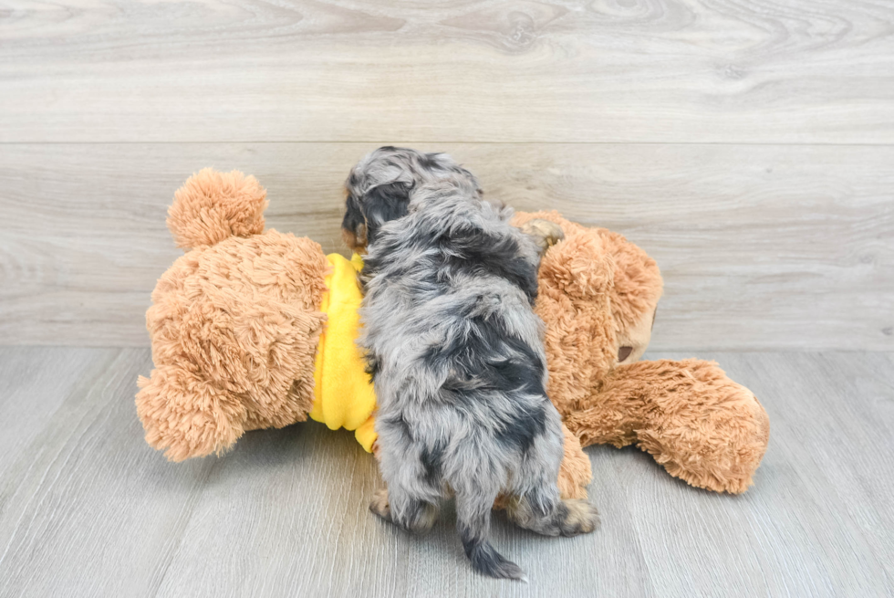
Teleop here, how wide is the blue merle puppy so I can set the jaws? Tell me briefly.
119 mm wide.
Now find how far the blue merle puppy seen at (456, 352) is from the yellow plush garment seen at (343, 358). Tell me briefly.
Roughly 116 mm in a straight line.
